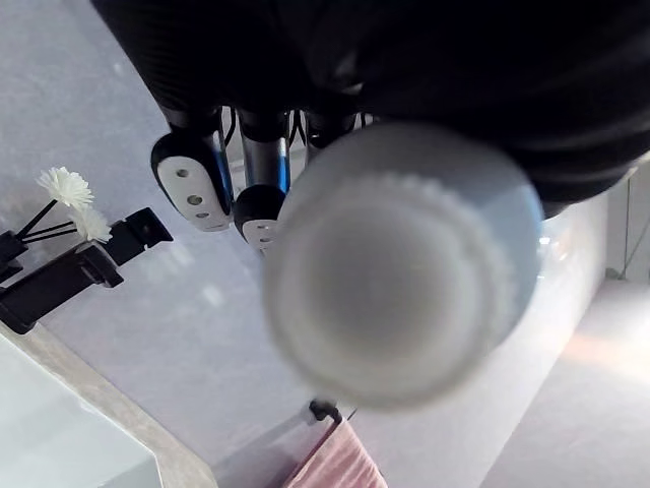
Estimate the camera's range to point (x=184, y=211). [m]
0.111 m
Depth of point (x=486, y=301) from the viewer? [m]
0.063 m
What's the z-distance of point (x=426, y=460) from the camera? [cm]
80.9 cm
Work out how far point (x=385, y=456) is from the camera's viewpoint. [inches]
28.7 in
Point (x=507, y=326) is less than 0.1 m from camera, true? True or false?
true
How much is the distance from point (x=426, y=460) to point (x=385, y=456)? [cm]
16.0 cm
